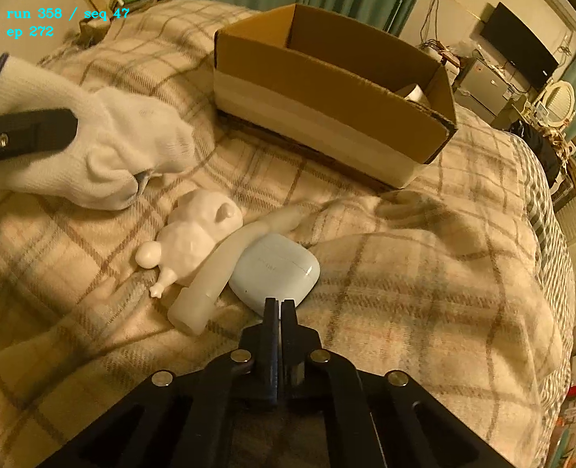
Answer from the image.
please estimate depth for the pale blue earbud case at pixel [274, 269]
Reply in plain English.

The camera is separated from the pale blue earbud case at pixel [274, 269] by 14.2 centimeters.

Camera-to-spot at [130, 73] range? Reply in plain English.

The distance between the lens and the spot at [130, 73] is 17.4 centimeters.

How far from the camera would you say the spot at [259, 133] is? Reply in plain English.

The spot at [259, 133] sits 24.3 centimeters from the camera.

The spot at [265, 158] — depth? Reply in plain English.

From the viewpoint of this photo, the spot at [265, 158] is 24.3 centimeters away.

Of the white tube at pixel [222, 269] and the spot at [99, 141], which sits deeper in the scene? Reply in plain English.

In this photo, of the white tube at pixel [222, 269] and the spot at [99, 141], the more distant one is the white tube at pixel [222, 269].

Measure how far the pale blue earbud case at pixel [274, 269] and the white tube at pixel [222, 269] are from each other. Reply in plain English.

In the real scene, the pale blue earbud case at pixel [274, 269] and the white tube at pixel [222, 269] are separated by 3.0 centimeters, point to point.

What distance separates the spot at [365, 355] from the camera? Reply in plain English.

The distance between the lens and the spot at [365, 355] is 10.9 centimeters.

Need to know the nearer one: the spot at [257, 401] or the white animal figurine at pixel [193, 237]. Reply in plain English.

Comparing how far the spot at [257, 401] and the white animal figurine at pixel [193, 237] are from the camera, the nearer is the spot at [257, 401].

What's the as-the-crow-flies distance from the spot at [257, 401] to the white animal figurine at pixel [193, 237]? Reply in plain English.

The real-world distance between the spot at [257, 401] and the white animal figurine at pixel [193, 237] is approximately 10.5 centimeters.

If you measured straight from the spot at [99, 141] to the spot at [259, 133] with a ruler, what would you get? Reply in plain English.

The vector from the spot at [99, 141] to the spot at [259, 133] has a length of 17.9 centimeters.

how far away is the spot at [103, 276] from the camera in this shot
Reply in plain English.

Along the camera's viewing axis, the spot at [103, 276] is 12.0 centimeters out.

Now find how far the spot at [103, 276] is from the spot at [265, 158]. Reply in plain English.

Measured point to point, the spot at [265, 158] and the spot at [103, 276] are 18.2 centimeters apart.

